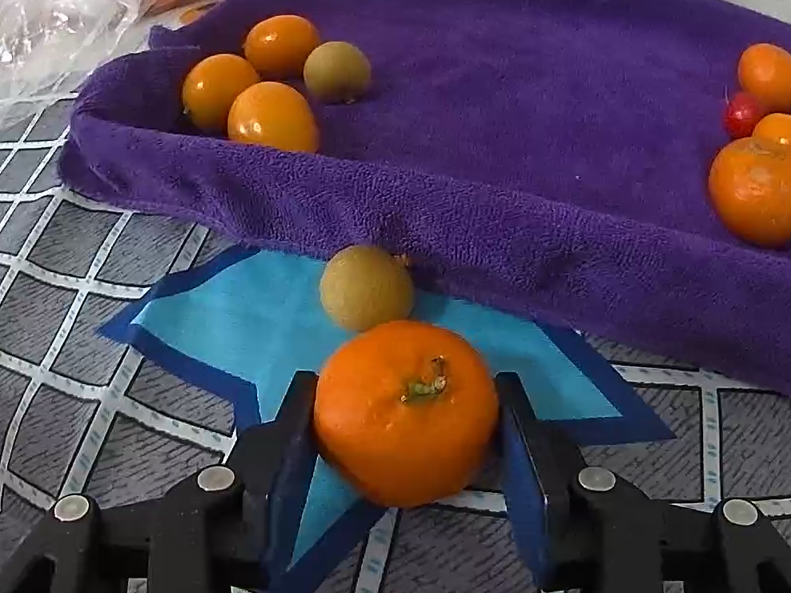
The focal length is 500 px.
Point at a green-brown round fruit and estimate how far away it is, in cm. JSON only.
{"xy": [367, 287], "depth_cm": 12.7}
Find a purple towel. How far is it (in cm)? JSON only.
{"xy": [532, 142], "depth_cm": 17.9}
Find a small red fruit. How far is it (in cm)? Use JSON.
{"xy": [745, 110], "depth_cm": 16.9}
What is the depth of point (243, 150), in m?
0.14
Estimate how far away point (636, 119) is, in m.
0.19
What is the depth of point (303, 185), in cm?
13.2
